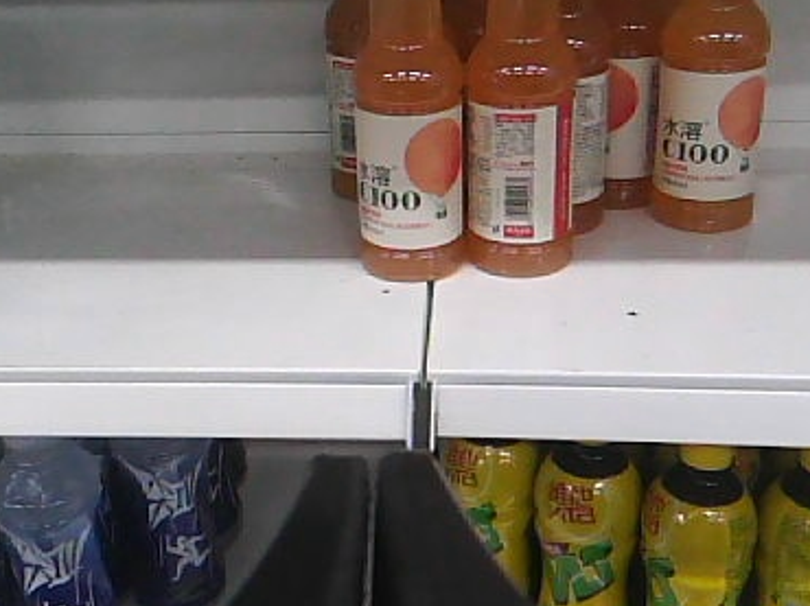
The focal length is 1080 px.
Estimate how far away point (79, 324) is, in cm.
61.3
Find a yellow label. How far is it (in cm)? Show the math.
Position in the image: (697, 550)
Endpoints: (646, 586), (737, 598)
Apparent span = sqrt((737 - 646)^2 + (598 - 586)^2) = 92 px
Actual span: about 5.4 cm
Depth = focal length * actual span / apparent span = 1080 * 5.4 / 92 = 63.4 cm
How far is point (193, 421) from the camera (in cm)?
56.2
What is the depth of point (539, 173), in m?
0.614
